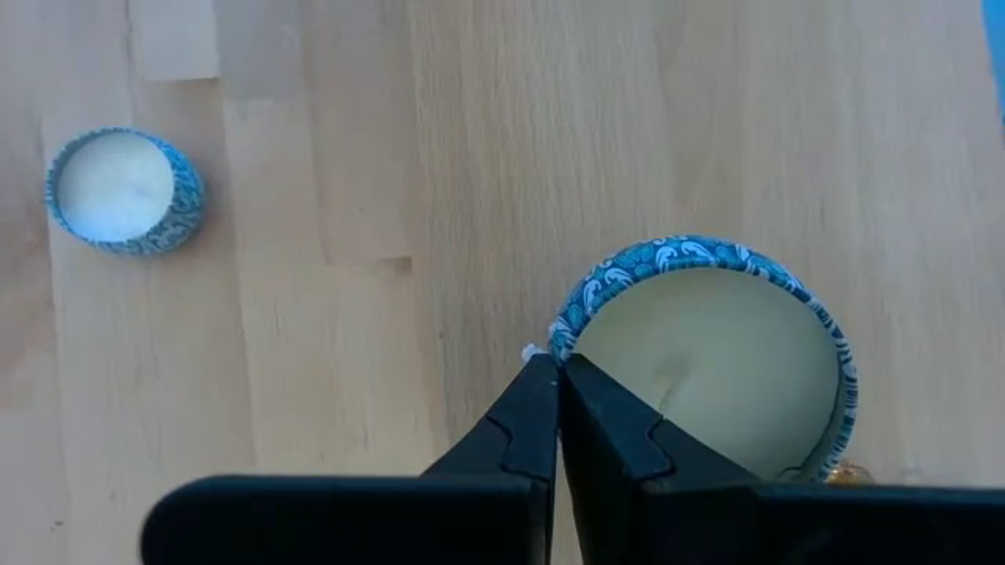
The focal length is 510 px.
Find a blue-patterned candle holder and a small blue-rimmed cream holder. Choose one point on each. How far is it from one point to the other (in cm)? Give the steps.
Blue-patterned candle holder: at (176, 226), depth ≈ 25.5 cm
Small blue-rimmed cream holder: at (123, 182), depth ≈ 24.8 cm
Difference across the image ≈ 3.1 cm
Depth difference = 25.5 − 24.8 = 0.7 cm
Straight-line distance = √(difference across the image² + depth difference²) = √(3.1² + 0.7²) = 3.2 cm
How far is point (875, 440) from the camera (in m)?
0.155
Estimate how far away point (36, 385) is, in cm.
26.1
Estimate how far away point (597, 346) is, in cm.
11.1
